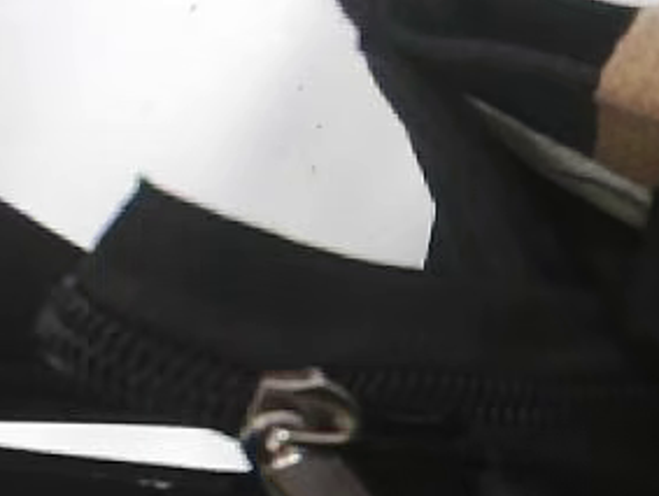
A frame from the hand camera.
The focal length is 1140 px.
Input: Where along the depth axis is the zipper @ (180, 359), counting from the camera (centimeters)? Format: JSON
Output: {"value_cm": 11.3}
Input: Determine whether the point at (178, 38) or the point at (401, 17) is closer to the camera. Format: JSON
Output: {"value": "point at (401, 17)"}
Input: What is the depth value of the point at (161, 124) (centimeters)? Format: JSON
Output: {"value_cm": 36.5}
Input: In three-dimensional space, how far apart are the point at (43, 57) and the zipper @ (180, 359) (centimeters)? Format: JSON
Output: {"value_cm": 28.6}
